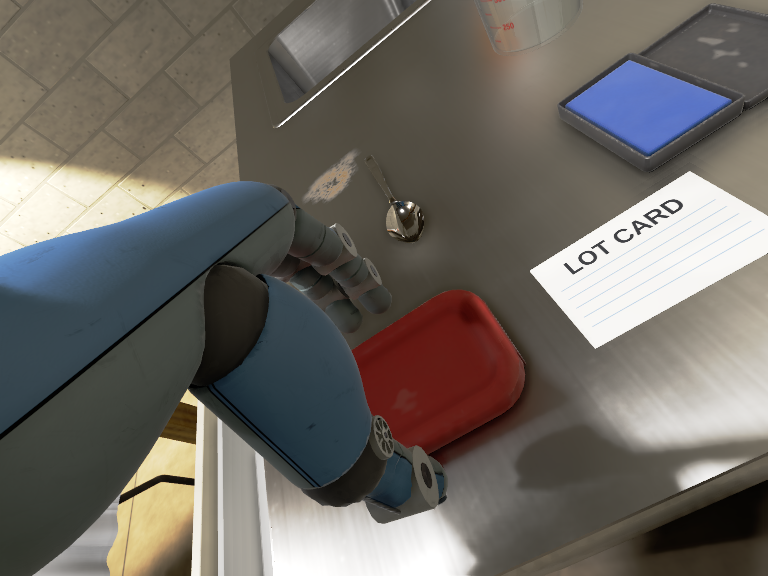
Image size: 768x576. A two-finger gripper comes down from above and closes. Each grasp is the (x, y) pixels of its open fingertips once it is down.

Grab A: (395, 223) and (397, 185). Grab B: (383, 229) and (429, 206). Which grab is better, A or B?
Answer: B

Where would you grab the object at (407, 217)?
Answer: [[381, 205], [402, 191]]

